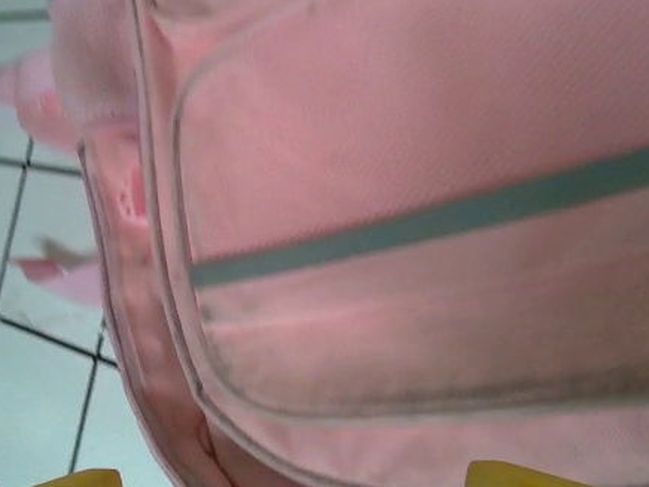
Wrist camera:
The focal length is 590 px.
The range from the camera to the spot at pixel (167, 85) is 242 mm.
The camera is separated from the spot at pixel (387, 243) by 182 mm.
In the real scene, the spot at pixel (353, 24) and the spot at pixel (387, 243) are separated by 76 mm, point to point.
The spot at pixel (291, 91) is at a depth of 207 mm.
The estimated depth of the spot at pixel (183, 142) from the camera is 226 mm.
